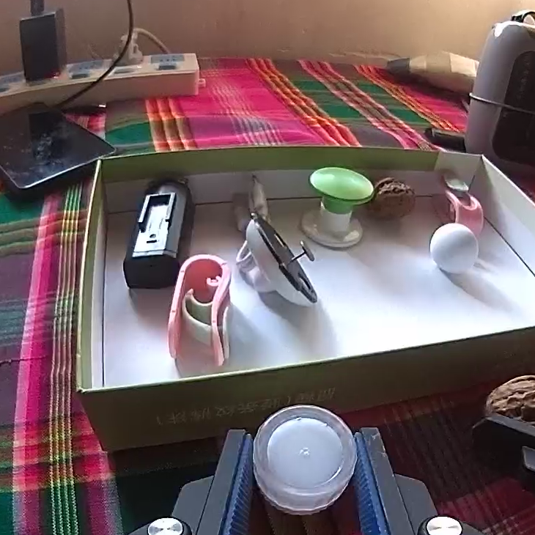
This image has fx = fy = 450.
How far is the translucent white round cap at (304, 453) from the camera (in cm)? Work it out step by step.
Real span ≈ 2.9 cm
Edges: (299, 514), (309, 406)
Apparent span = √((309 - 299)² + (514 - 406)²) = 108 px
Distance = focal length × real span / apparent span = 450 × 2.9 / 108 = 12.1 cm
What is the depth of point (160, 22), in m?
0.440
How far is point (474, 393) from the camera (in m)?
0.181
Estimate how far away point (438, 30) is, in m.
0.541
